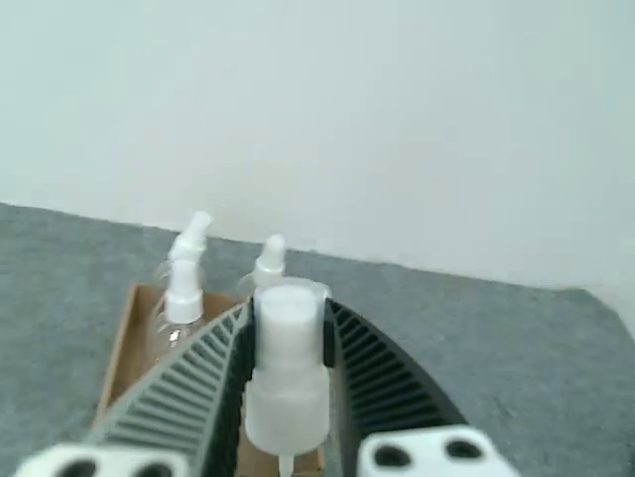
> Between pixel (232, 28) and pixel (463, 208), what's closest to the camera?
pixel (232, 28)
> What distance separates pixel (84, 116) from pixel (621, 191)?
67.6 cm
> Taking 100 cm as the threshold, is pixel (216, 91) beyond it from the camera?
no
